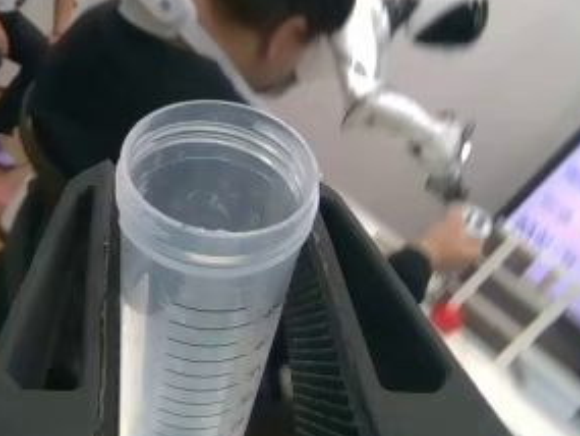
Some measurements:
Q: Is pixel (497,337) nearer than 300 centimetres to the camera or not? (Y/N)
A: Y
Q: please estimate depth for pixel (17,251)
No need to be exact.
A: Around 108 centimetres
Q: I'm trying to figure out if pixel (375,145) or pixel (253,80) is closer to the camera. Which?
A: Pixel (253,80)
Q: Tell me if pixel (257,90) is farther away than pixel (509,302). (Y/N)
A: N
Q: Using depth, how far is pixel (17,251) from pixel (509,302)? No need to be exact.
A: Around 123 centimetres
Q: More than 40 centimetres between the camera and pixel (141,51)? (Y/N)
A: Y
